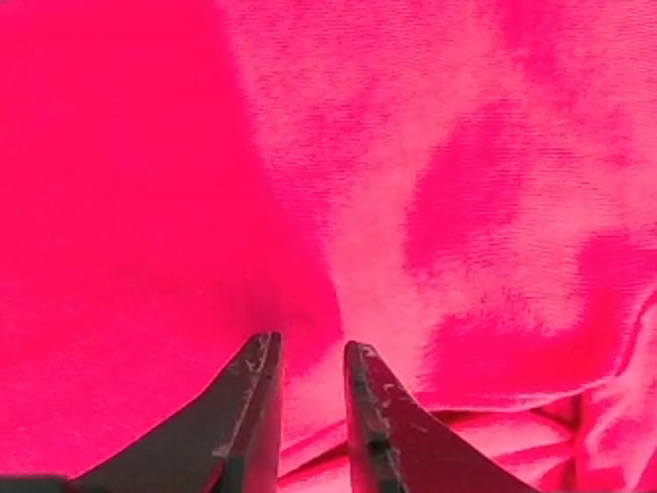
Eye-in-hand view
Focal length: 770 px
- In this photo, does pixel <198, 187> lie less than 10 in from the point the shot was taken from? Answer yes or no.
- Yes.
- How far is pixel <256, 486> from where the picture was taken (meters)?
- 0.090 m.
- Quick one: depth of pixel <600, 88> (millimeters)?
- 143 mm.
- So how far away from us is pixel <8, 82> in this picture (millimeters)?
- 124 mm.
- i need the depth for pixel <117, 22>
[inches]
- 4.9 in.
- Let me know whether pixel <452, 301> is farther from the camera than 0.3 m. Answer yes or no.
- No.
